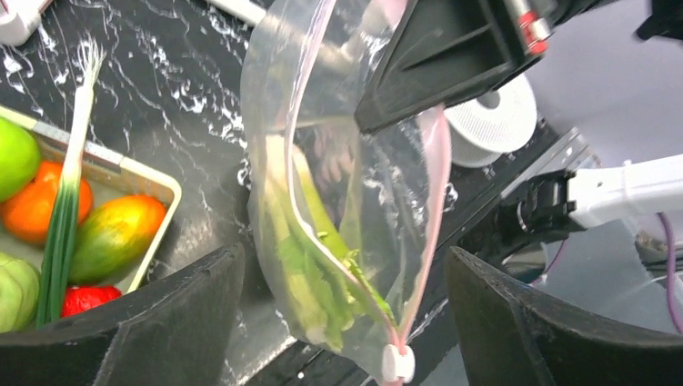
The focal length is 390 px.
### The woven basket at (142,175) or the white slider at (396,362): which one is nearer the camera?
white slider

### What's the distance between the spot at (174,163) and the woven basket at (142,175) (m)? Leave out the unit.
0.097

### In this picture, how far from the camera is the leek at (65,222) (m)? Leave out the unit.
0.351

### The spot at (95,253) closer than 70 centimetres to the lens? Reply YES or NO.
YES

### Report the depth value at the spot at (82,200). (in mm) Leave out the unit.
386

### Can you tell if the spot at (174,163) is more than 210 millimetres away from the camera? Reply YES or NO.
YES

